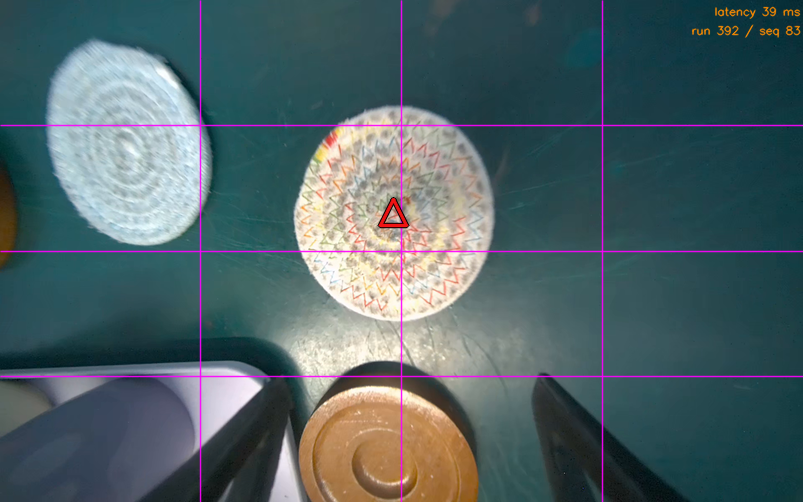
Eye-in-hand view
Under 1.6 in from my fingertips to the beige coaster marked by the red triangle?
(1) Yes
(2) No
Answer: 2
